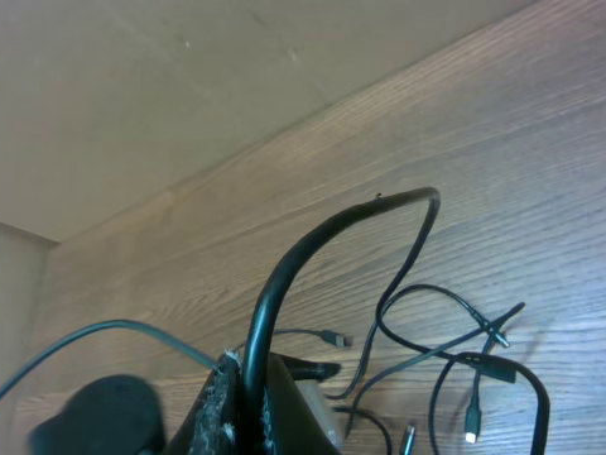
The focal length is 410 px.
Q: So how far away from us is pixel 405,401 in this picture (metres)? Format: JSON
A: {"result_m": 0.447}
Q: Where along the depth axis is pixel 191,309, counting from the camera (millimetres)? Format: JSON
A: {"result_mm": 672}
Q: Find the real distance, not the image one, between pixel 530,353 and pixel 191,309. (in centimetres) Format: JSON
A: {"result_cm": 48.1}
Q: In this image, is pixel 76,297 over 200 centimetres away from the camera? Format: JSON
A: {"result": false}
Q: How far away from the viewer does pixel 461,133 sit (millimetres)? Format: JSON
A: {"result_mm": 517}
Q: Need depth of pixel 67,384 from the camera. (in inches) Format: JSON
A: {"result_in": 31.3}
